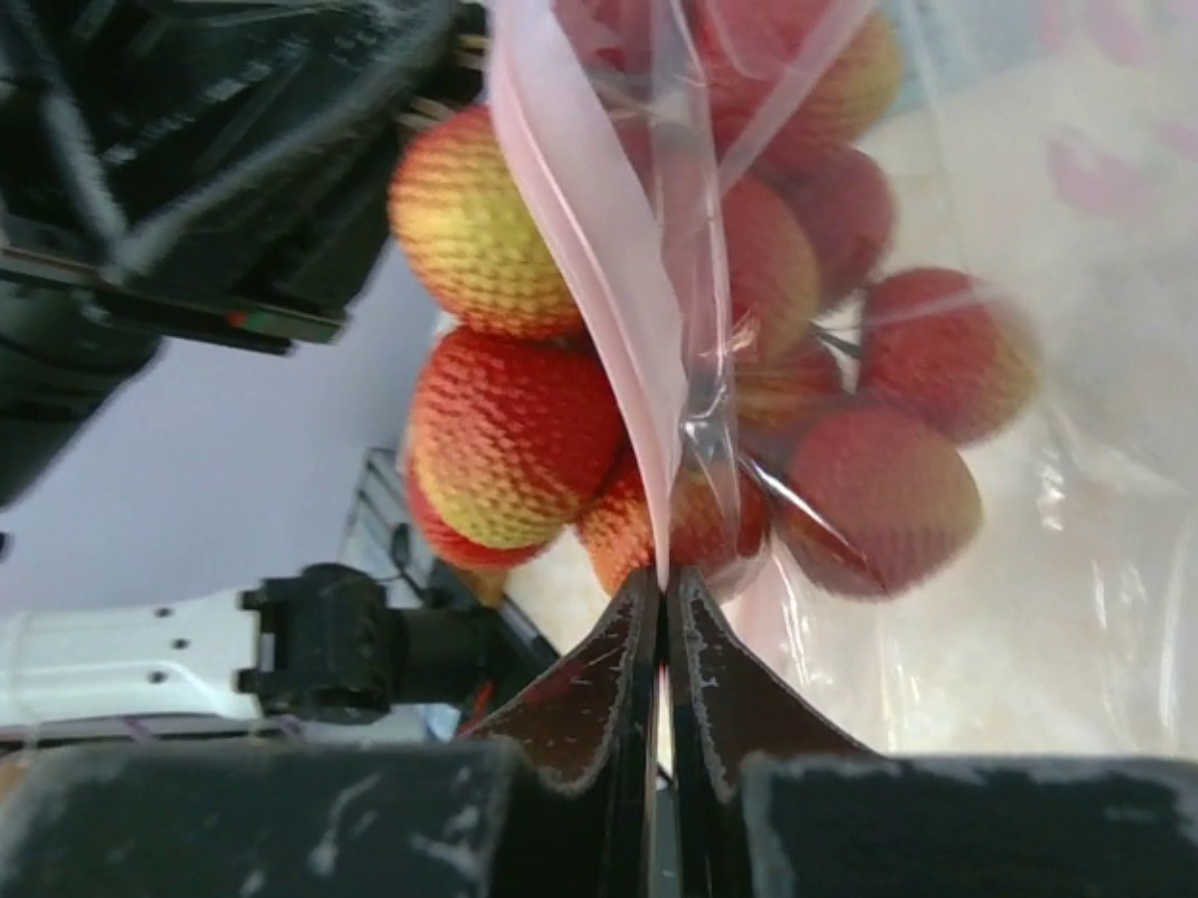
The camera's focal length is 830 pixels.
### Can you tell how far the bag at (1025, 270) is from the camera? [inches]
Roughly 12.2 inches.

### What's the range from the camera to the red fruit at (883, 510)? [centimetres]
Roughly 13.4 centimetres.

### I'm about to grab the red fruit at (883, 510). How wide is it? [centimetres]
Roughly 3.2 centimetres.

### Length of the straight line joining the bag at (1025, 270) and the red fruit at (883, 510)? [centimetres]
Roughly 21.5 centimetres in a straight line.

